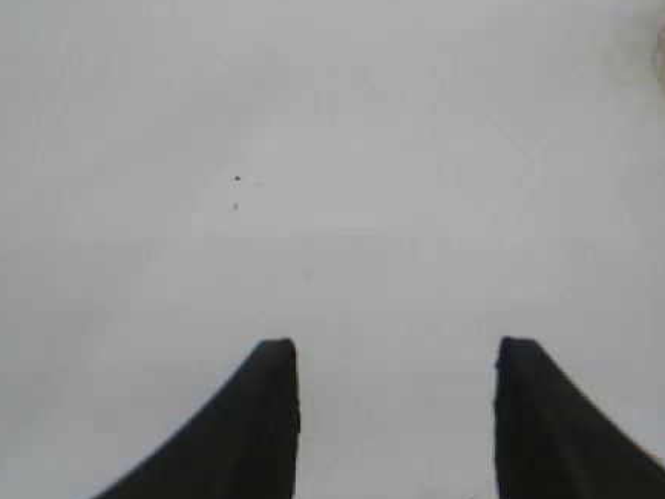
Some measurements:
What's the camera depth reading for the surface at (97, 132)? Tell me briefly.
It's roughly 17.5 inches from the lens.
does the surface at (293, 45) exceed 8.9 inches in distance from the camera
Yes
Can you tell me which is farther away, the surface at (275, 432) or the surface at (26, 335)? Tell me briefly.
The surface at (26, 335) is the more distant one.
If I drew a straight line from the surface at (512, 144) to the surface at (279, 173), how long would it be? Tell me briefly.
Roughly 5.0 inches.
